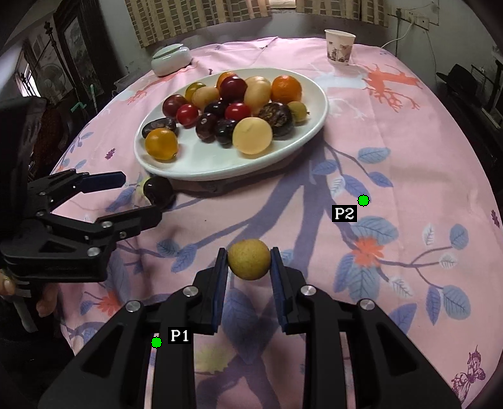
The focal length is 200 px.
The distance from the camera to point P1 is 97mm.
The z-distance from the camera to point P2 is 155mm.
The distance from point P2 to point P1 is 198mm.
